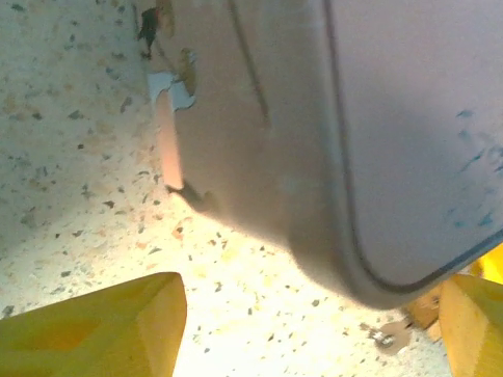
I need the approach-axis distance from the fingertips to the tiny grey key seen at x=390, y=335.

Around 0.065 m to go.

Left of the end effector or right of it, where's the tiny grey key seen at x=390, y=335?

Right, that's it.

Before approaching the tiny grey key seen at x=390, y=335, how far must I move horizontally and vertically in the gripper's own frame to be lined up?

The gripper should go 0.038 m right and 0.097 m down.

